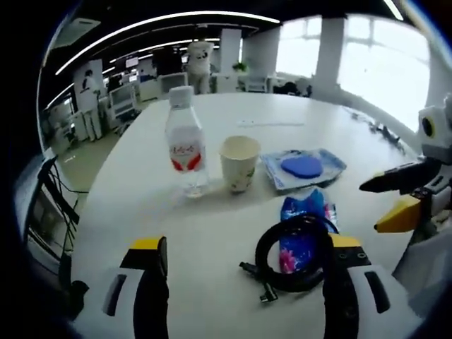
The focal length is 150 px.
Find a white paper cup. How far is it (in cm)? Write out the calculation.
Location: (239, 152)
Opposite edges: (229, 188), (244, 135)
Size in the image = √((244 − 229)² + (188 − 135)²) = 55 px
Physical size ≈ 9.6 cm
Depth = focal length × physical size ÷ size in the image = 150 × 9.6 ÷ 55 = 26.2 cm
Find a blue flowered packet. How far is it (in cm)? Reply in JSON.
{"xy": [297, 248], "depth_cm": 18.0}
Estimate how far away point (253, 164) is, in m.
0.231
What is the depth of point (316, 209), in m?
0.205
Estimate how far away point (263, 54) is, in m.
3.600
